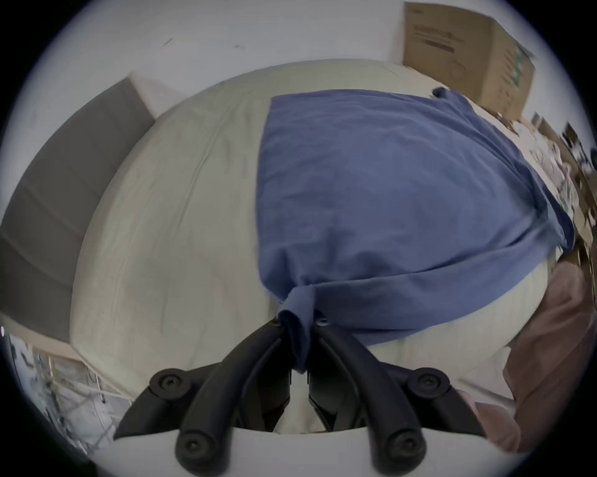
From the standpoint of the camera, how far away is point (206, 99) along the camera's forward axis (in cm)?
46.3

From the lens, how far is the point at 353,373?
51 millimetres

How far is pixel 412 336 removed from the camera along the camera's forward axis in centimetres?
10.5

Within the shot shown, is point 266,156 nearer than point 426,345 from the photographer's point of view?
No

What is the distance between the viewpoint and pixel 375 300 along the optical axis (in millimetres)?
122

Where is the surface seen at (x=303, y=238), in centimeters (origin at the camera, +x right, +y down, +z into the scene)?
(0.4, -0.1, 15.1)

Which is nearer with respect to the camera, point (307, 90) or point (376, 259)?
point (376, 259)

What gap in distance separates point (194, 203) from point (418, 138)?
32.2 centimetres

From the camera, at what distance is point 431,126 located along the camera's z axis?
0.696ft

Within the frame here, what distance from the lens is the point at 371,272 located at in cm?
13.2

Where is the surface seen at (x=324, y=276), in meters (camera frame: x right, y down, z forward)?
(0.020, 0.029, 0.136)

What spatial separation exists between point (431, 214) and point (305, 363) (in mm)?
175

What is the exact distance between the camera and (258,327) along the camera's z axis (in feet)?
0.40

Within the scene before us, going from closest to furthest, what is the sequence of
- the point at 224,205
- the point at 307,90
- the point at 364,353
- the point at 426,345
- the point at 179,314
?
1. the point at 364,353
2. the point at 426,345
3. the point at 179,314
4. the point at 224,205
5. the point at 307,90

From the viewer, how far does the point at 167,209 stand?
198mm

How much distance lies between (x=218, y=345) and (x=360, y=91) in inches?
19.08

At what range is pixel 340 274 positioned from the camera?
13.5cm

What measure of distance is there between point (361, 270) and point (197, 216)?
0.18 m

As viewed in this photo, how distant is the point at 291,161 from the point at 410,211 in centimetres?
14.2

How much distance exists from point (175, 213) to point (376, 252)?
233 millimetres

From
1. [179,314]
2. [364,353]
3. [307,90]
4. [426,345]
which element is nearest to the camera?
[364,353]

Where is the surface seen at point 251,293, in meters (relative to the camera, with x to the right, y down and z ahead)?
(-0.038, 0.043, 0.134)

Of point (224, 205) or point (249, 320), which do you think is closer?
point (249, 320)
